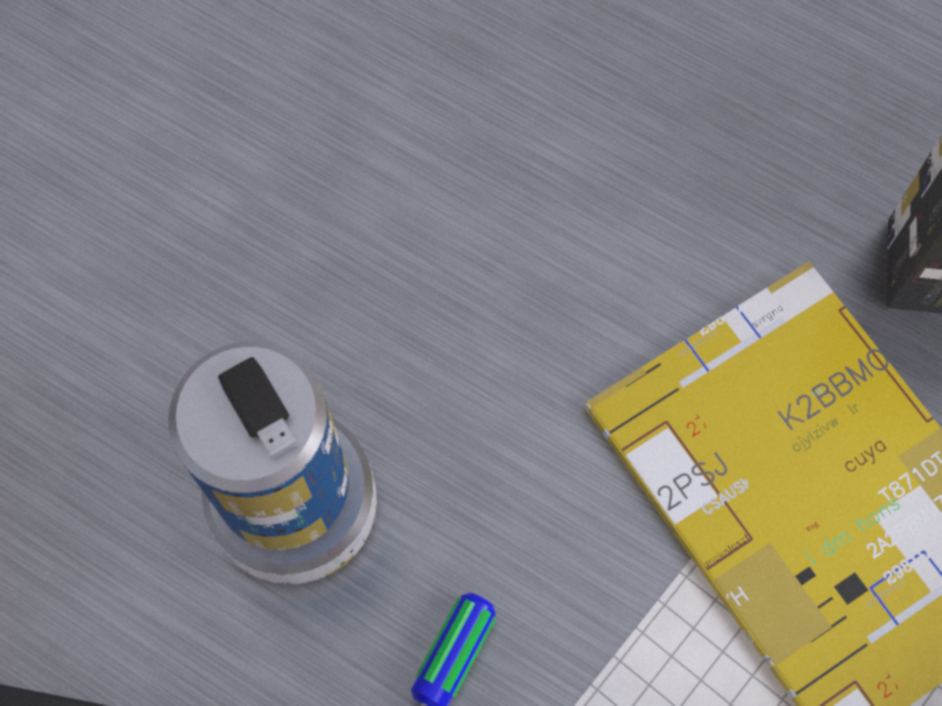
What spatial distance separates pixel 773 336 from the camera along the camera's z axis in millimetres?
773

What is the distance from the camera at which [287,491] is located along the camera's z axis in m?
0.616

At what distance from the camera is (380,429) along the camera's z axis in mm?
768

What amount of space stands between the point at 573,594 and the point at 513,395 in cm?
11.0

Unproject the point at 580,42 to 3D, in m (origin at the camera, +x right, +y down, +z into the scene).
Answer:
(0.063, -0.179, 0.845)

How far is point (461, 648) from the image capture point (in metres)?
0.710

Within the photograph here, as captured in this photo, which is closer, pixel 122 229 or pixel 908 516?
pixel 908 516

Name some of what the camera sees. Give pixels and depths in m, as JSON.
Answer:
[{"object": "can", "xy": [242, 464], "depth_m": 0.600}]

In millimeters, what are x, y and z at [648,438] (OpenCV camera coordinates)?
(91, 44, 755)

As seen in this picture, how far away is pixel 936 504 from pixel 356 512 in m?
0.293

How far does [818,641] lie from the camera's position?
0.720 m

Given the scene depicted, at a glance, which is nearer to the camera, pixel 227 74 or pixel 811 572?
pixel 811 572

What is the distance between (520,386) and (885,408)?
19.0 centimetres

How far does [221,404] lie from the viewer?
23.95 inches

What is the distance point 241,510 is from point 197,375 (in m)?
0.064

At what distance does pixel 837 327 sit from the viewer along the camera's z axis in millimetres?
775

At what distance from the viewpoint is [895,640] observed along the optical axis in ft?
2.362
